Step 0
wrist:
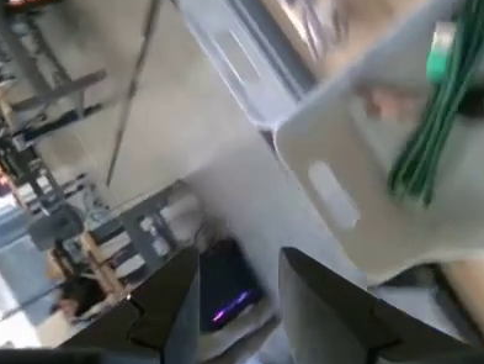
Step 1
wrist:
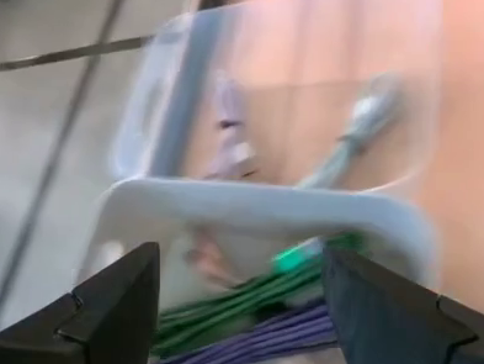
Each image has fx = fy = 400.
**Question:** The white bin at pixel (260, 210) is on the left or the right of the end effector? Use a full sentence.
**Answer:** The lateral correction needed for the white bin at pixel (260, 210) is to the right.

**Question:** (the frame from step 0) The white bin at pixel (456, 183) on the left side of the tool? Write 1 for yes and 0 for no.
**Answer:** 0

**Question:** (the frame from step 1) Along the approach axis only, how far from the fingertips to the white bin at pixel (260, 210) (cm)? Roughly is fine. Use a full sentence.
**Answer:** The white bin at pixel (260, 210) lies ahead of the gripper tips, along the gripper axis, by 13 centimetres.

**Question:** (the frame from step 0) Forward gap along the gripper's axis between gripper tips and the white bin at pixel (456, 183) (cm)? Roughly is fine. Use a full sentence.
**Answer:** Measured along the approach axis, the fingertips are short of the white bin at pixel (456, 183) by 19 centimetres.

